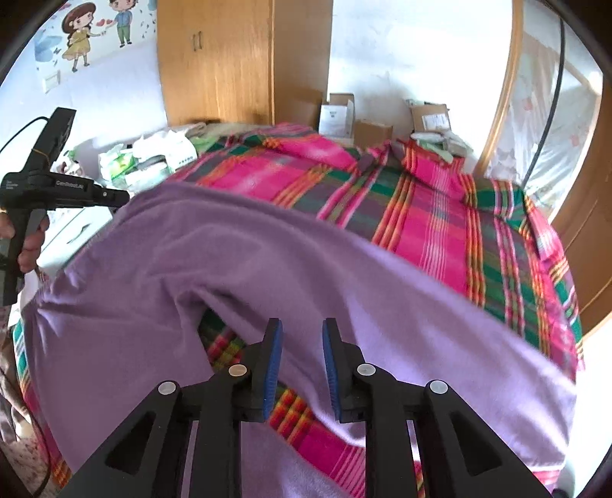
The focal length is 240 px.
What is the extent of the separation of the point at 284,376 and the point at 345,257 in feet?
0.42

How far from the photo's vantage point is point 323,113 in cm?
113.0

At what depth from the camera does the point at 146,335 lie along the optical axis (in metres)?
0.17

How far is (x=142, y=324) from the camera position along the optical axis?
0.588ft

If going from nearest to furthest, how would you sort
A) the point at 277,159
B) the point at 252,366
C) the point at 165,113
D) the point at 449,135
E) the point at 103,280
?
the point at 252,366, the point at 103,280, the point at 277,159, the point at 449,135, the point at 165,113

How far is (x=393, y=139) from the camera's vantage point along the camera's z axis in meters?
1.15

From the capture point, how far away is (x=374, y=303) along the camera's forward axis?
197mm

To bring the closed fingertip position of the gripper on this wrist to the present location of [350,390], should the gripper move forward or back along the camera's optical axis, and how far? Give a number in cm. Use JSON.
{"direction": "back", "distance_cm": 5.8}

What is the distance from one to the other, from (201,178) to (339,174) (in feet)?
0.76

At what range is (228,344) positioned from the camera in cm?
18.4

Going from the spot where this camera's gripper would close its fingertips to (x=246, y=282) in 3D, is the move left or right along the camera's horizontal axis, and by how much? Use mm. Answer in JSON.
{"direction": "left", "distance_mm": 48}

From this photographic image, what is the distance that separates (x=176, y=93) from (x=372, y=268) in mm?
1404

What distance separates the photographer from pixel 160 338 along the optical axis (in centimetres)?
17.4

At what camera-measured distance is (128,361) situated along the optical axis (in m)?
0.16

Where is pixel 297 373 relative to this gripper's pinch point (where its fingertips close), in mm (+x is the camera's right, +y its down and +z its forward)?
(-6, 41, 26)

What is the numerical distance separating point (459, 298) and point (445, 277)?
3.4 centimetres

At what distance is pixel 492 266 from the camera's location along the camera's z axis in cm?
25.2

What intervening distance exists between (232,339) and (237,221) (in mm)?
139

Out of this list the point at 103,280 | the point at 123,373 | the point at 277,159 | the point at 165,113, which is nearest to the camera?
the point at 123,373

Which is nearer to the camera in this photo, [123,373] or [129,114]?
[123,373]

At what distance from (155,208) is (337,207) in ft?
0.82

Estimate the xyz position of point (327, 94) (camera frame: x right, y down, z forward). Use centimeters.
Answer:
(13.6, -100.7, 114.3)

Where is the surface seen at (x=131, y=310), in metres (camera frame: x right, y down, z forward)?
(-0.175, 0.047, 0.187)

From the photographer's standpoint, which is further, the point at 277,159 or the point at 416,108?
the point at 416,108

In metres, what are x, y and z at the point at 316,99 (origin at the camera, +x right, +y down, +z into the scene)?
(0.063, -0.905, 1.073)

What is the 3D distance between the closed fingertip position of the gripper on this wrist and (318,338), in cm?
4.3

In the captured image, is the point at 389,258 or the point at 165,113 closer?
the point at 389,258
